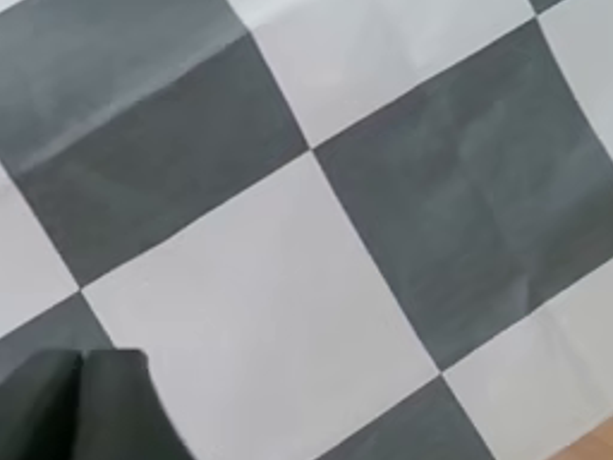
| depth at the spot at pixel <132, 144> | 44.8 centimeters |
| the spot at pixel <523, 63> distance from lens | 50.8 centimeters |
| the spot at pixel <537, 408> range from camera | 58.7 centimeters |
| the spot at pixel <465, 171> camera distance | 51.6 centimeters |
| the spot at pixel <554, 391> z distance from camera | 58.8 centimeters |
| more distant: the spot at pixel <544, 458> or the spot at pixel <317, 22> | the spot at pixel <544, 458> |
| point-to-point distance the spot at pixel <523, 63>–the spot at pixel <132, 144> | 21.3 centimeters |
